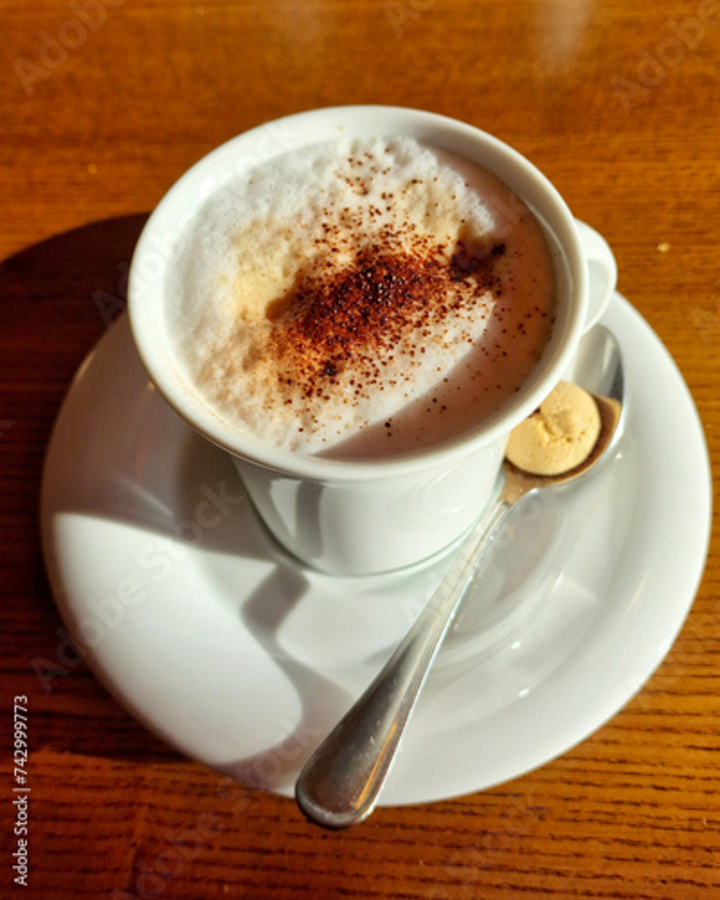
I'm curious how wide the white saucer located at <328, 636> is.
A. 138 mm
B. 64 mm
A. 138 mm
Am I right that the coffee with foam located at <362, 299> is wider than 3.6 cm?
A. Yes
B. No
A. Yes
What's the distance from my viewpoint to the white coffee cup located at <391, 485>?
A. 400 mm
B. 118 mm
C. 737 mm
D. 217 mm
D. 217 mm
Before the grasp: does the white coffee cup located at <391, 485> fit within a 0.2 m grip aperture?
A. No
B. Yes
B. Yes
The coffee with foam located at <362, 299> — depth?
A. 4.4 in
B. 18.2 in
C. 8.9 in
C. 8.9 in
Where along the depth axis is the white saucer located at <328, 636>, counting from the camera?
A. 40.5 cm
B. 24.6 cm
B. 24.6 cm
